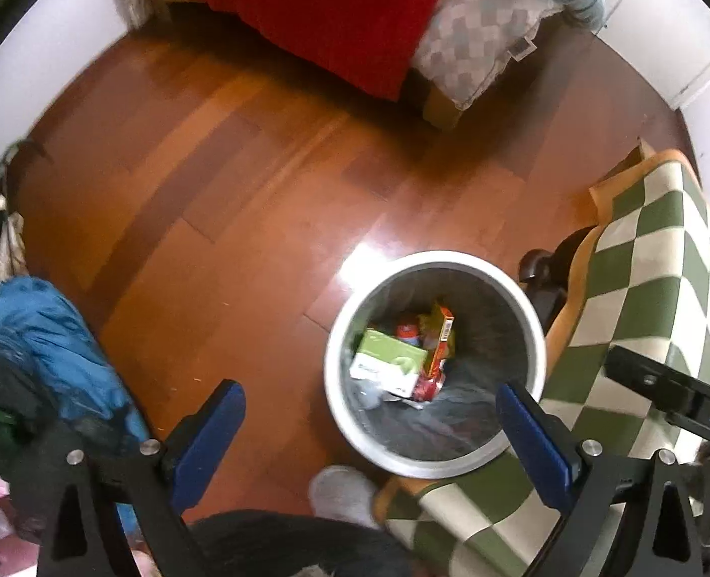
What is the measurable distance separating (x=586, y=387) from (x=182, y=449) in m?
0.34

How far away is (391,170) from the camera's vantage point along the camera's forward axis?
0.67 metres

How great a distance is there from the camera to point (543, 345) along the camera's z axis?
31.1cm

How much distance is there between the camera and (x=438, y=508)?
0.25m

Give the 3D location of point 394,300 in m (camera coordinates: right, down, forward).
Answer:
(0.055, 0.017, 0.435)

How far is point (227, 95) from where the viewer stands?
70.4 cm

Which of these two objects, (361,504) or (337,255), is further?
(337,255)

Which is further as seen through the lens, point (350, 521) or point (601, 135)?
point (601, 135)

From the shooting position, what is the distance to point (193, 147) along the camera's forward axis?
66.2 cm

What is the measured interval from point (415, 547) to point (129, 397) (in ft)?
1.83

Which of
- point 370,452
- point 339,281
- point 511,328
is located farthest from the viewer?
point 339,281

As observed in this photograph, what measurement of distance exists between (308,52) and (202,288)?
0.62 meters

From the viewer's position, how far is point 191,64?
2.409ft

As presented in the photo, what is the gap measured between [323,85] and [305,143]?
0.730 feet

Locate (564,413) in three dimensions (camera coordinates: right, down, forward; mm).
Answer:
(216, 130, 248)

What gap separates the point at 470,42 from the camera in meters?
0.38

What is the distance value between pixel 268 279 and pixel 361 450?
0.41 metres

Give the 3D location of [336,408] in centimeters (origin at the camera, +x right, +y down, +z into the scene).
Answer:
(-2.0, 12.1, 29.5)

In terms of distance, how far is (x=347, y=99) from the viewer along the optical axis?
0.72 meters

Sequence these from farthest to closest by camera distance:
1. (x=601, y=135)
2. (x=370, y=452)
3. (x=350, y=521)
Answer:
(x=601, y=135), (x=350, y=521), (x=370, y=452)

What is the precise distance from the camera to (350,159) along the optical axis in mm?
674

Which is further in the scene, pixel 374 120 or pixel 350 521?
pixel 374 120

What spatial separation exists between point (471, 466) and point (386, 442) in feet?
0.34
